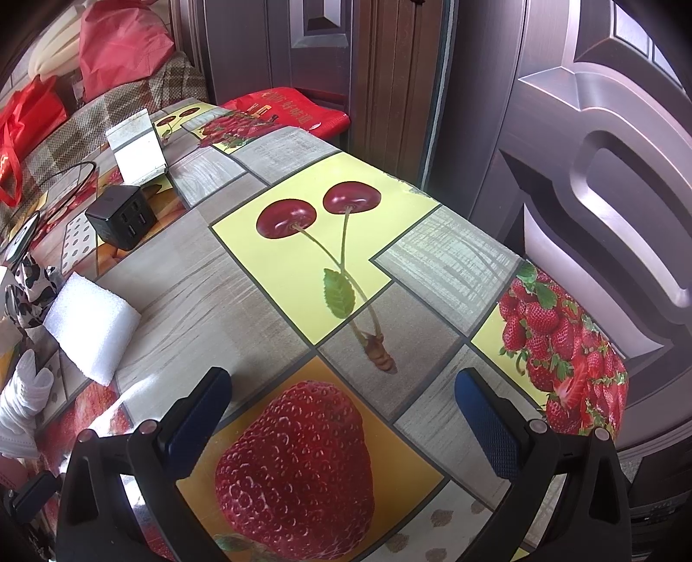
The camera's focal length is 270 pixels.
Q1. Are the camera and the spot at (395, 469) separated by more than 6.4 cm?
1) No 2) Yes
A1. 2)

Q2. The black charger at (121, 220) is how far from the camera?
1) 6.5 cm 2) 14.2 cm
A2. 2)

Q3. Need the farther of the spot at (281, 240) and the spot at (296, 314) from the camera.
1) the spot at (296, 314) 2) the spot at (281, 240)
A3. 2)

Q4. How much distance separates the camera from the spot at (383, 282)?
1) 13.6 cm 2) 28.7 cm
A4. 1)

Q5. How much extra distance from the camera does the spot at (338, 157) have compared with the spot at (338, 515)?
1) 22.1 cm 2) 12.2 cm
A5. 2)

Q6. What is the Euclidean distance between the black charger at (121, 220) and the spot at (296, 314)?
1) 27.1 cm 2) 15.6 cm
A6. 2)

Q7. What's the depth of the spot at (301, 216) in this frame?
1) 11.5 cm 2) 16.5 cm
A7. 2)

